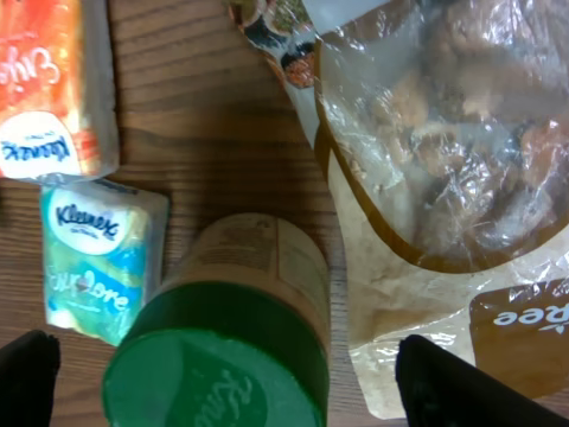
Which side of the teal packet at (102, 217), left or right in the camera view, faces away from the green ribbed lid?
Left

Is it correct to say that the green ribbed lid sits nearer to the camera than the teal packet at (102, 217)?
Yes

Looking at a see-through print of this image from the printed side, is the teal packet at (102, 217) to the left or right of the green ribbed lid?
Left

If a second camera were placed far out along the first camera's view direction, facing back at it, which object would it see as closer, the teal packet at (102, 217) or the green ribbed lid?
The teal packet

